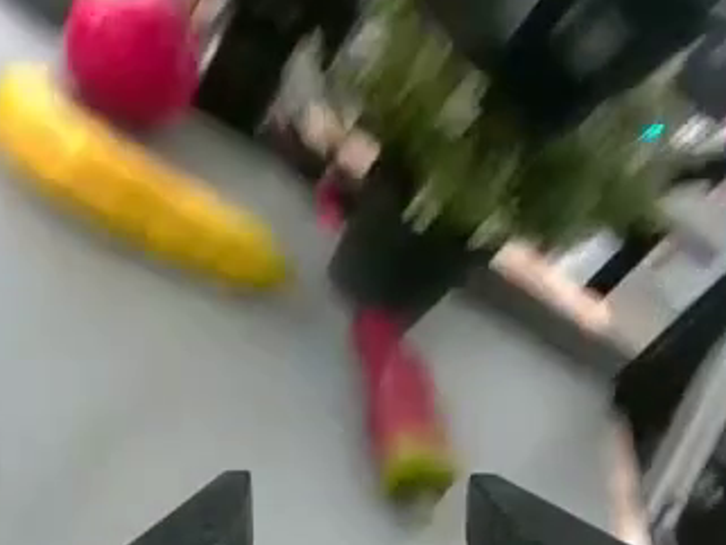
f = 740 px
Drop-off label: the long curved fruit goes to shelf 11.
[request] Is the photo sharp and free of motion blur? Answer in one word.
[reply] No
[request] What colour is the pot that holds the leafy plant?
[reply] Black
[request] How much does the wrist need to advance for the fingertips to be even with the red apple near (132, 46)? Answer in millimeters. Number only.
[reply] 343
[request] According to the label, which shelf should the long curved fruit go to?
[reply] Shelf 11
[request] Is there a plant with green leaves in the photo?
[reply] Yes, there is
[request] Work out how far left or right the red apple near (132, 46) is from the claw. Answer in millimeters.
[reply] left: 102
